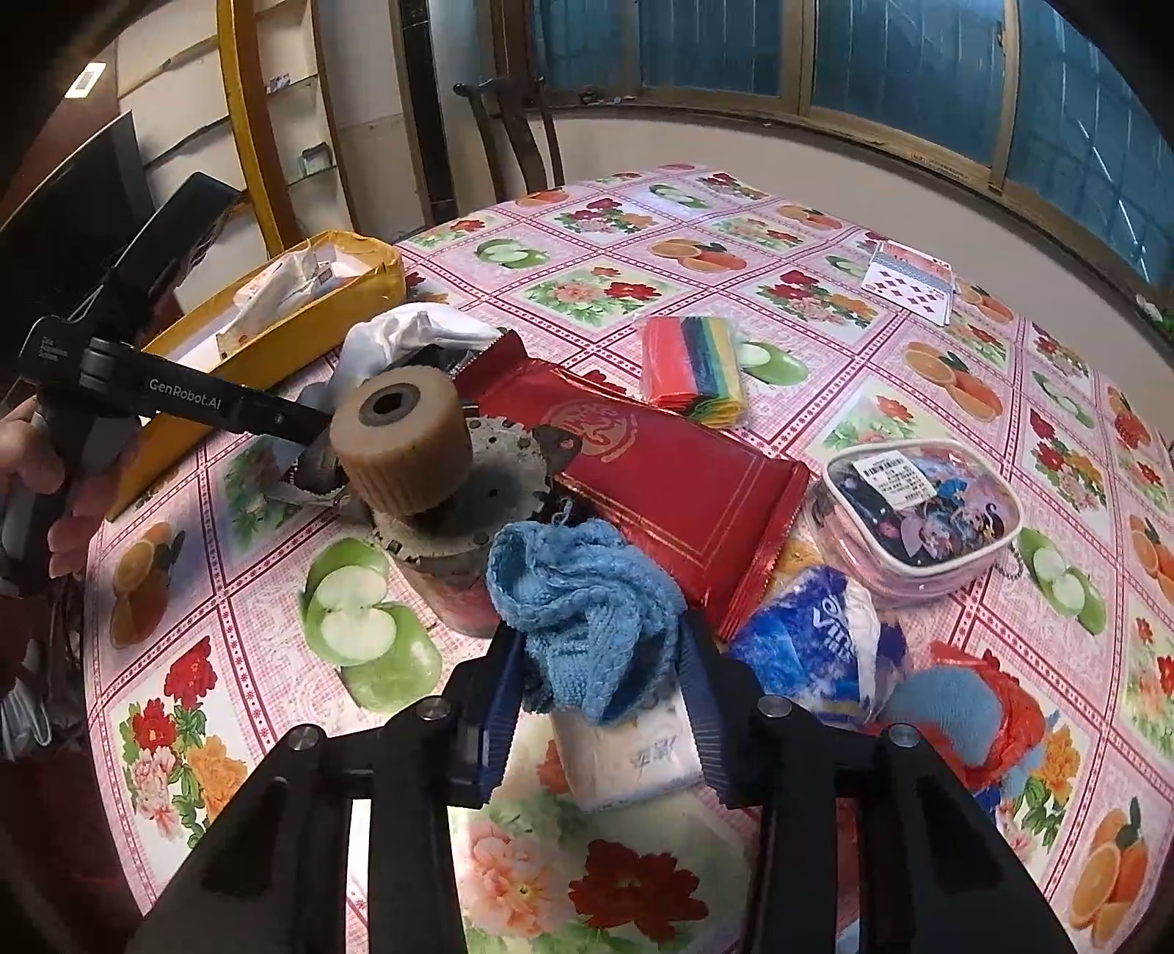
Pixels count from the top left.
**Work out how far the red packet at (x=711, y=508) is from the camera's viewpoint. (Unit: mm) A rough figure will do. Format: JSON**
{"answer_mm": 160}

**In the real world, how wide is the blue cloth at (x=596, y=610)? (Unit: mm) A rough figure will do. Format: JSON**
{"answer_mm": 42}

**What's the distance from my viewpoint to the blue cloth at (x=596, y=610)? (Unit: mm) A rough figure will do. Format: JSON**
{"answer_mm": 103}

